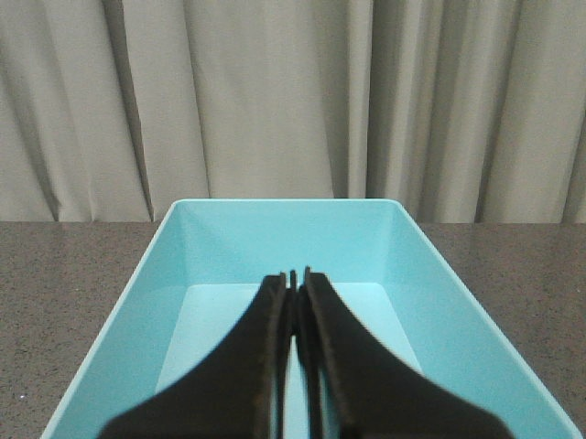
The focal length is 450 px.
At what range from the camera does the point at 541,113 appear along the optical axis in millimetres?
645

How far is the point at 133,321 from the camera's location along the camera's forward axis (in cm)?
31.2

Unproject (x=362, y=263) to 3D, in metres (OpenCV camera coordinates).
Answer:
(0.077, 0.073, 0.506)

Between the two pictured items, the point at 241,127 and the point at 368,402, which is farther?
the point at 241,127

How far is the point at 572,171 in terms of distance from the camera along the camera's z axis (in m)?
0.68

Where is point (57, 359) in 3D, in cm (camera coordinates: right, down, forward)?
(-20.5, 13.9, 39.2)

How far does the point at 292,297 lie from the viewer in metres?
0.12

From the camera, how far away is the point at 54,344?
412 millimetres

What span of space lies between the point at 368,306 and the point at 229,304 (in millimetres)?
145

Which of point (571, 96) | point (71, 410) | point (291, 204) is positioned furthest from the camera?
point (571, 96)

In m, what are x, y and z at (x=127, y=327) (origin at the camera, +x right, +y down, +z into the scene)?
(-0.110, 0.086, 0.301)

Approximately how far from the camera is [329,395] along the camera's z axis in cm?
7.1

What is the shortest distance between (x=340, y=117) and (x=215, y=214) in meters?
0.27

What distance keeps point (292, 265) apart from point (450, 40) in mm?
399

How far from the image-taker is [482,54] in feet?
2.03

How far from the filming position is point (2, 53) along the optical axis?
598 millimetres

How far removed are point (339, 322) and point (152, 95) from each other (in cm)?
56.9

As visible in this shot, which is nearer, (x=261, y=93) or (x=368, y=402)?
(x=368, y=402)

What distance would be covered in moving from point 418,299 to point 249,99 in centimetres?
37.0

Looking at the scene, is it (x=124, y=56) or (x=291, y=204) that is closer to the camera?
(x=291, y=204)

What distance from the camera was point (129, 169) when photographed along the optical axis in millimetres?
647

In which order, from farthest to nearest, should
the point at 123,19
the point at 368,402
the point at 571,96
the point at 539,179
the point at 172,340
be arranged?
the point at 539,179 > the point at 571,96 > the point at 123,19 > the point at 172,340 > the point at 368,402

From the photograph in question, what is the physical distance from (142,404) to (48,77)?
65.3 cm
